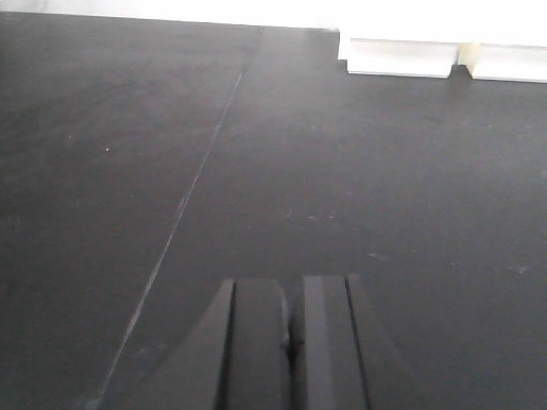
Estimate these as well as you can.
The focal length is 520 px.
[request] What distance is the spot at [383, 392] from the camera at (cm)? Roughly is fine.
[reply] The camera is separated from the spot at [383, 392] by 8 cm.
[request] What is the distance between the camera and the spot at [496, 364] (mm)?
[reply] The camera is separated from the spot at [496, 364] by 291 mm.
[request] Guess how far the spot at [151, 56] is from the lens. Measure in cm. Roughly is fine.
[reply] Looking through the camera, the spot at [151, 56] is about 70 cm away.
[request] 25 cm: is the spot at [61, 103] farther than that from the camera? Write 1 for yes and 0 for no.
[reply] 1
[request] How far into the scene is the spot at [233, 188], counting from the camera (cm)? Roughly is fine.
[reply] In this image, the depth of the spot at [233, 188] is roughly 44 cm.
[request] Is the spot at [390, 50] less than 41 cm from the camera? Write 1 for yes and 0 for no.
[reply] 0
